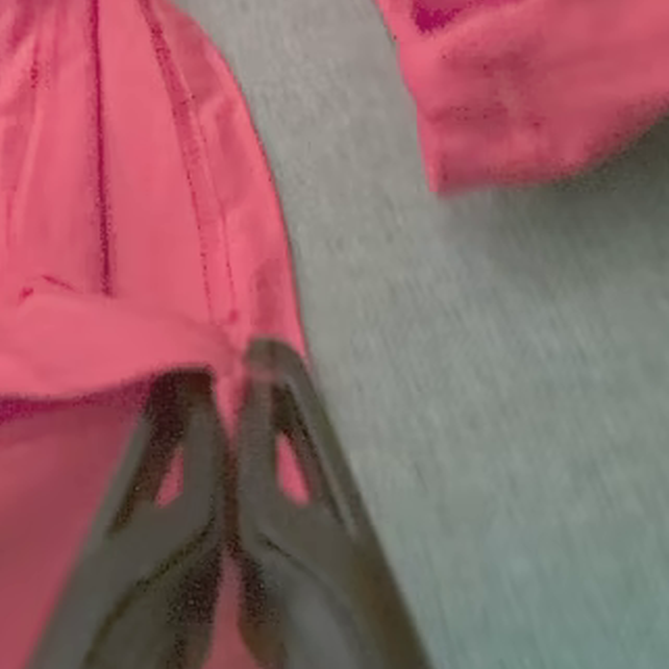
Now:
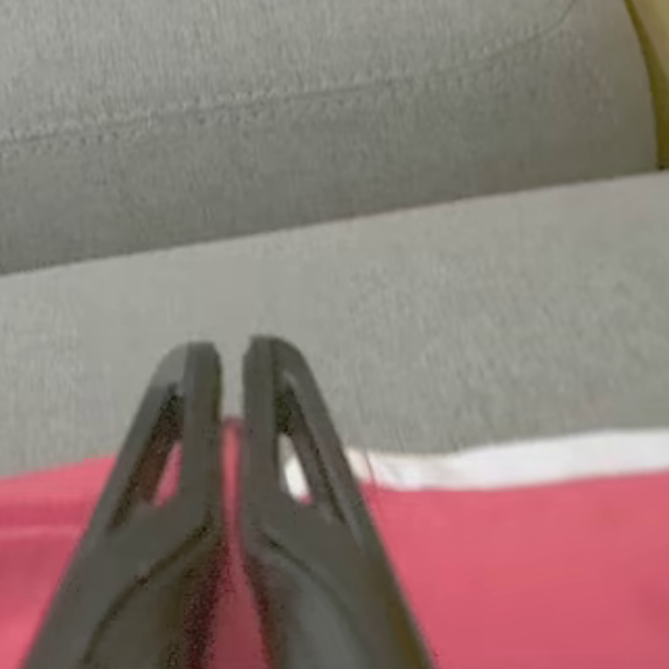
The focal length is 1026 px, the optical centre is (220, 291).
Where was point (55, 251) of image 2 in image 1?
out of view
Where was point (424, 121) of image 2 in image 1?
out of view
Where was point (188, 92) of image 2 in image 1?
out of view
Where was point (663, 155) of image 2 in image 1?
out of view
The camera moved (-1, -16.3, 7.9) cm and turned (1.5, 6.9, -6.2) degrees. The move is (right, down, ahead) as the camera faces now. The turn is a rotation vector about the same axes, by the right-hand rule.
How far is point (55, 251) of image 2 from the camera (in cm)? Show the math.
In image 1: out of view, so can't triangulate
Depth ~ 40.2 cm
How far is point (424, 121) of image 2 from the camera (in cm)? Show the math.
In image 1: out of view, so can't triangulate
Depth ~ 39.3 cm
